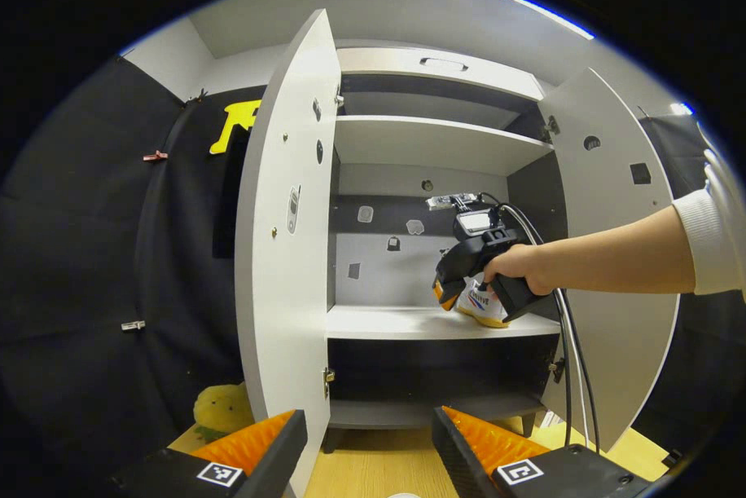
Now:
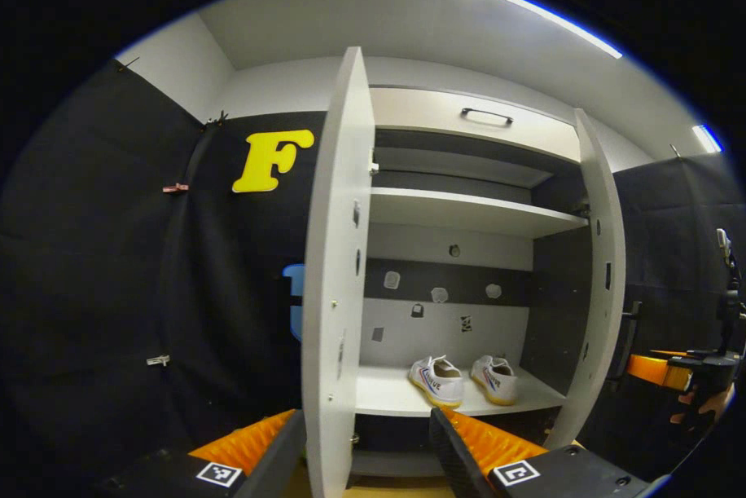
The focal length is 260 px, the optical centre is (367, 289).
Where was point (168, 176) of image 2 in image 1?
[150, 146]
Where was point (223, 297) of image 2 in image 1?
[197, 254]
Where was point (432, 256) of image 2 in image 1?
[405, 190]
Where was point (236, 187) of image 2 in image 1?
[213, 149]
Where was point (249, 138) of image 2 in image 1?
[227, 108]
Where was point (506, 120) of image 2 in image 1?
[463, 66]
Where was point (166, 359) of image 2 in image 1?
[141, 324]
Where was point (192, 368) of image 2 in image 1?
[167, 333]
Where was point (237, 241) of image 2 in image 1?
[212, 199]
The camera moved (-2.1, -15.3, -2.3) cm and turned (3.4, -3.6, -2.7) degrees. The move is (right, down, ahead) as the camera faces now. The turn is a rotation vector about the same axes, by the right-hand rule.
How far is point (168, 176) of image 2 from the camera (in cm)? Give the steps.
Same point in image 1: (150, 146)
Lens distortion: too large to triangulate
Depth by eye: about 70.5 cm
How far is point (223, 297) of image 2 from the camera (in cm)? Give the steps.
Same point in image 1: (197, 254)
Lens distortion: too large to triangulate
Depth by eye: about 82.4 cm
